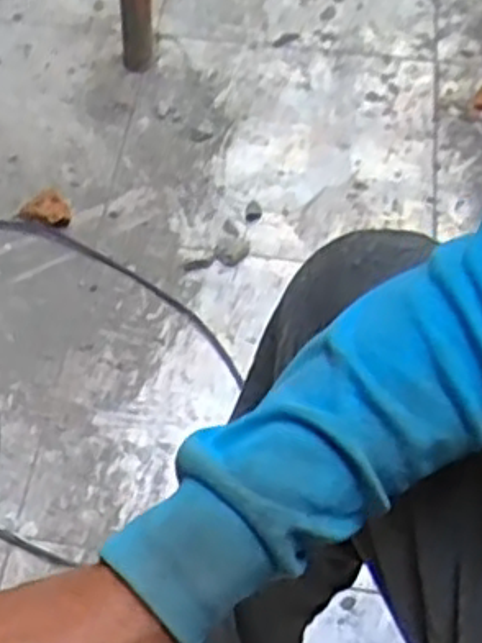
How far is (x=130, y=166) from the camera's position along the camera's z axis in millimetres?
1206

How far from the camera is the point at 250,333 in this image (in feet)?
3.42

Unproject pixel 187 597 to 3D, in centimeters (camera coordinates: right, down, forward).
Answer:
(-2.1, 10.8, 35.7)

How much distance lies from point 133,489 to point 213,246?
1.092 feet

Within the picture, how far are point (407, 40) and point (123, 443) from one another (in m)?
0.80

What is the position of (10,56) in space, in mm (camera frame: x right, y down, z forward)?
(-329, -377, 1335)

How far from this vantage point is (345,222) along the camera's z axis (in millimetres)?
1173

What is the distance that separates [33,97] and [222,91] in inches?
10.20

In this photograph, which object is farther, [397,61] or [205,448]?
[397,61]

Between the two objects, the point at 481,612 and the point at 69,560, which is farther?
the point at 69,560

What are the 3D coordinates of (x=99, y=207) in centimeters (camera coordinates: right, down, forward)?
(-17.7, -14.1, 116.1)

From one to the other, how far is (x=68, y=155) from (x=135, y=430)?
1.367ft

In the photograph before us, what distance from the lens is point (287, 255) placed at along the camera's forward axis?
112.0 centimetres

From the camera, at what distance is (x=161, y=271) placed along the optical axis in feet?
3.57

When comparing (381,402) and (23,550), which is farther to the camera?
(23,550)

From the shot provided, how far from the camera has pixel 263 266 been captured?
110.2 centimetres

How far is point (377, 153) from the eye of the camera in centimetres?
123.9

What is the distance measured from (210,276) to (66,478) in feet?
0.99

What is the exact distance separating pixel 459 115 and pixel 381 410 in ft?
3.28

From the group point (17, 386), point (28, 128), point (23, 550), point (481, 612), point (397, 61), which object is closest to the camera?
point (481, 612)

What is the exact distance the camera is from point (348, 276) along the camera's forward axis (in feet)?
1.59

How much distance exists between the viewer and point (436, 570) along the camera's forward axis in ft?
1.62

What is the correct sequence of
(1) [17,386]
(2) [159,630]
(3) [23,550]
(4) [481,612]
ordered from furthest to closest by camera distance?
(1) [17,386] → (3) [23,550] → (4) [481,612] → (2) [159,630]
